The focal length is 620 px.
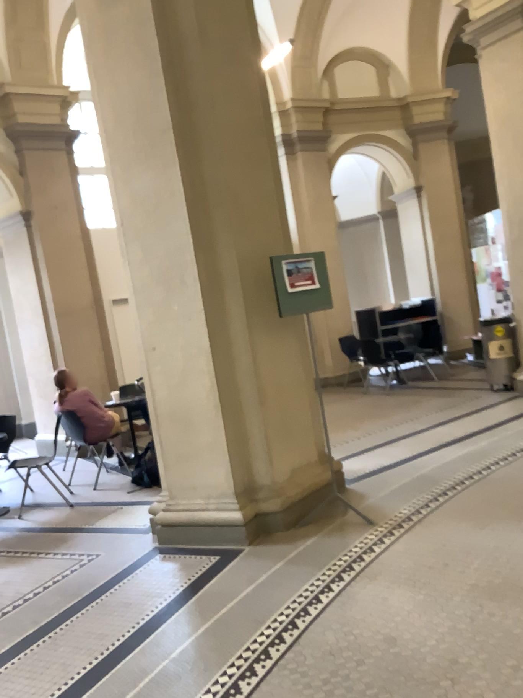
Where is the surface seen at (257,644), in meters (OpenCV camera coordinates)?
(-0.02, 1.32, 2.75)

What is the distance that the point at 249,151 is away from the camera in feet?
14.1

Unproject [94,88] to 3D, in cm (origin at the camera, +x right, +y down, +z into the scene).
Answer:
(-115, -179, 423)

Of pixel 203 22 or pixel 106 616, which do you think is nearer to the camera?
pixel 106 616

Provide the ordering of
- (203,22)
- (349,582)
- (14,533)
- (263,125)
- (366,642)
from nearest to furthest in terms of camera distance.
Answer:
(366,642) → (349,582) → (203,22) → (263,125) → (14,533)

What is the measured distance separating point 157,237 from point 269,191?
931 mm

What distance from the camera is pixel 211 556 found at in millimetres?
3894

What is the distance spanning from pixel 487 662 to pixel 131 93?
12.1 feet

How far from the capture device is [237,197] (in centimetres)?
421

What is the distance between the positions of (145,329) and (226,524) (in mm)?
1412

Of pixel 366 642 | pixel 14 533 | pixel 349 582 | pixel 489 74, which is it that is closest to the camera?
pixel 489 74

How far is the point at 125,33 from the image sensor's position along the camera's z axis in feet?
12.9

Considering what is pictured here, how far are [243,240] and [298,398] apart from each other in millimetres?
1177

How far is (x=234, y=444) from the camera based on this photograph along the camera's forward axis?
165 inches

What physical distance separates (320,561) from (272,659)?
37.6 inches

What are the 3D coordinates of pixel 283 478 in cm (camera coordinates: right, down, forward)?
(15, 91, 431)

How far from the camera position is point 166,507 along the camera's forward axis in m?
4.21

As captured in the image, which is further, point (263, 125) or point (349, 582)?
point (263, 125)

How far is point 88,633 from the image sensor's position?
3129 mm

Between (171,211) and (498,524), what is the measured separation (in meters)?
2.79

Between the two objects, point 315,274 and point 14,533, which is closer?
point 315,274

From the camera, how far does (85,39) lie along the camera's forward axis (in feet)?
13.7

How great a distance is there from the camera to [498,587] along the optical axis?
2.91 metres
